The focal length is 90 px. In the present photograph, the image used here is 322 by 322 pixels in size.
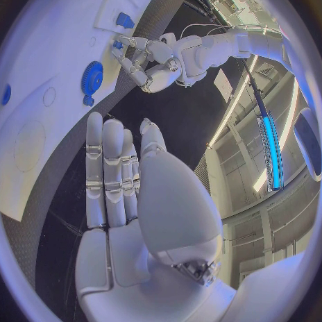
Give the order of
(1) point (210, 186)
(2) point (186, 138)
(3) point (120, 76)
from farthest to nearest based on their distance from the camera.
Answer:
(1) point (210, 186) → (2) point (186, 138) → (3) point (120, 76)

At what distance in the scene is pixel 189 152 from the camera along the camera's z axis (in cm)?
111.5

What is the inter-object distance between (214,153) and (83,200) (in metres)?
3.107

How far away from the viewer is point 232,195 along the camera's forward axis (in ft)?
6.720

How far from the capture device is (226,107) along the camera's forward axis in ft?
3.096

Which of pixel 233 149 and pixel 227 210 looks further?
pixel 233 149

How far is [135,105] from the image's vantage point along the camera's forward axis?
2.759 ft

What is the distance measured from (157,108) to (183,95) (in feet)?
0.948

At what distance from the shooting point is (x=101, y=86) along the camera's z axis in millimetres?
196

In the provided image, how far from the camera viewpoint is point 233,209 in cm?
186.2

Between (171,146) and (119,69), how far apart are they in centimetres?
87.2

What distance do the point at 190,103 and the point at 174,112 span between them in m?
0.194

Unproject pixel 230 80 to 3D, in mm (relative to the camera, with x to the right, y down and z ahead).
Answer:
(862, -795, 815)

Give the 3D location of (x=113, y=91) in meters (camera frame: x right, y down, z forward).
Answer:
(-0.177, -0.211, 0.288)

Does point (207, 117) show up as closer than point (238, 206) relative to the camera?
Yes

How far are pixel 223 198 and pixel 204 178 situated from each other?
764 mm

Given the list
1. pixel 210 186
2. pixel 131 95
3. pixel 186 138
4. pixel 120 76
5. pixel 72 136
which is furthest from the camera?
pixel 210 186

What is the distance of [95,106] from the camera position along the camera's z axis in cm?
21.6

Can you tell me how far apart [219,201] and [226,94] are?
1619 millimetres

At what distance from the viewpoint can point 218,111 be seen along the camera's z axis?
95.6 cm

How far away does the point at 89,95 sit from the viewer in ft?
0.480

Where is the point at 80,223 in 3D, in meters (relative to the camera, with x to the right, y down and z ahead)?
(-0.567, 0.362, 0.462)

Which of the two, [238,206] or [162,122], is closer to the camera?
[162,122]
